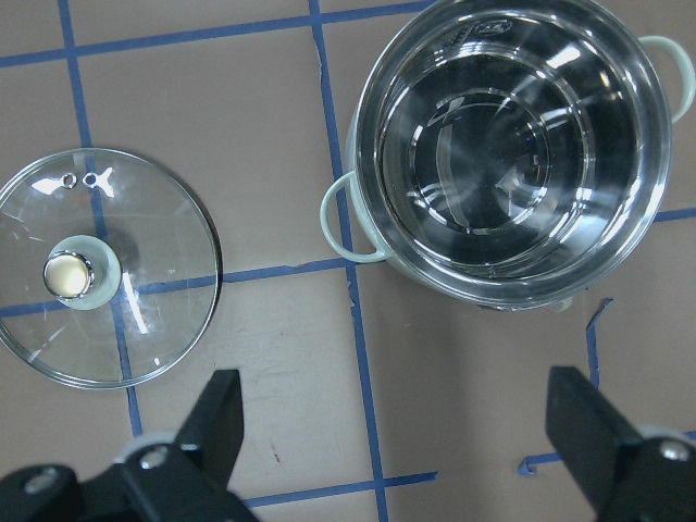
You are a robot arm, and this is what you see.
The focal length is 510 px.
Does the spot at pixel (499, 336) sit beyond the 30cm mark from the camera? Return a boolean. true
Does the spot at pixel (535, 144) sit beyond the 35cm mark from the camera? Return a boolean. true
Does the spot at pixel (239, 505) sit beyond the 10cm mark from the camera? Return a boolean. false
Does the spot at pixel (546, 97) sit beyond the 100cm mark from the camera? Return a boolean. false
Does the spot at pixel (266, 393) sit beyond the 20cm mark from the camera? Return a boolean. true
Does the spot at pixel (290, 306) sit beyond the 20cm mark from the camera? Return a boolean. true
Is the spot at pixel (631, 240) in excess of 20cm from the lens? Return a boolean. true
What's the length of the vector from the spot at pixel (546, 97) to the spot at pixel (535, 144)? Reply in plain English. 4.2cm
